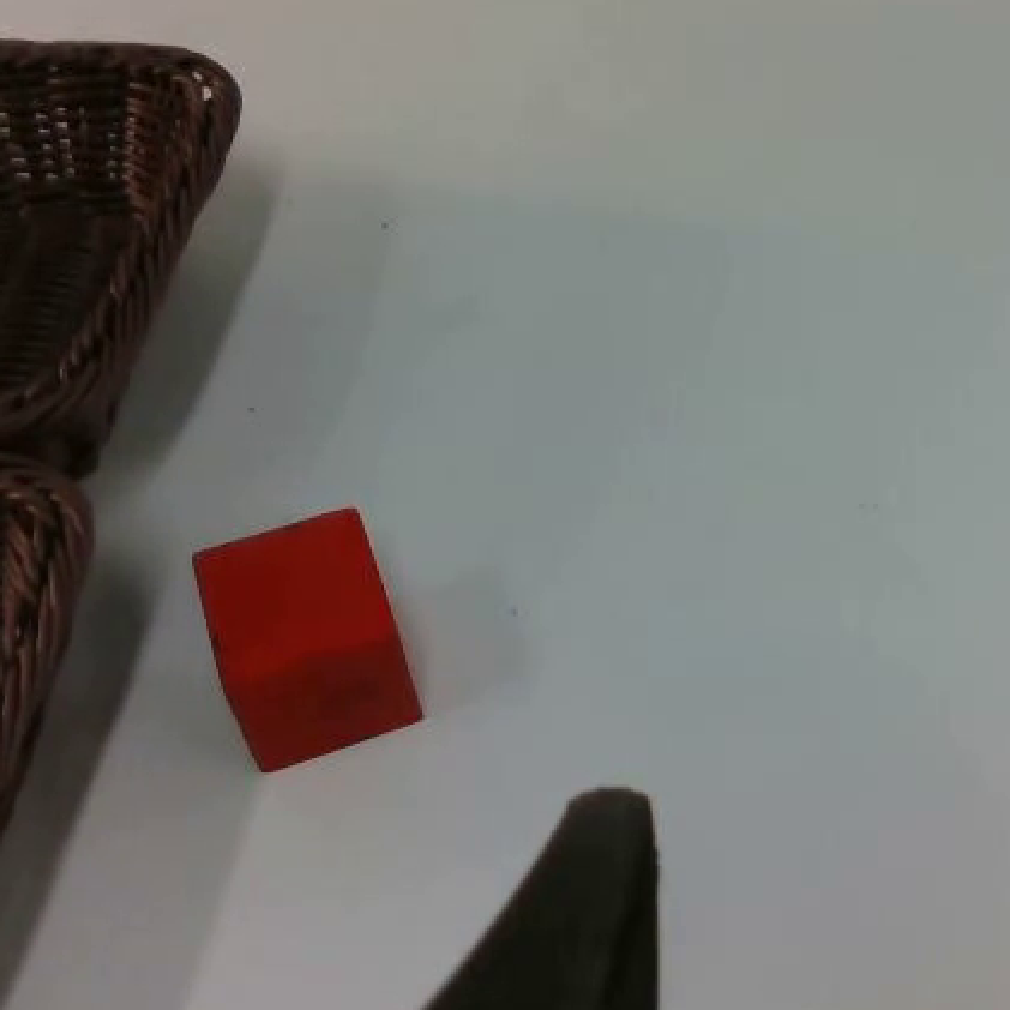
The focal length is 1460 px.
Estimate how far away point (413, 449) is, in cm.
50.7
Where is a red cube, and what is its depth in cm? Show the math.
Location: (308, 639)
Endpoints: (268, 530), (341, 748)
Size in pixels = √((341 - 268)² + (748 - 530)²) = 230 px
True size ≈ 6.7 cm
Distance from the camera = focal length · true size / size in pixels = 1460 · 6.7 / 230 = 42.5 cm
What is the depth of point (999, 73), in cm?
65.0
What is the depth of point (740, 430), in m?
0.512
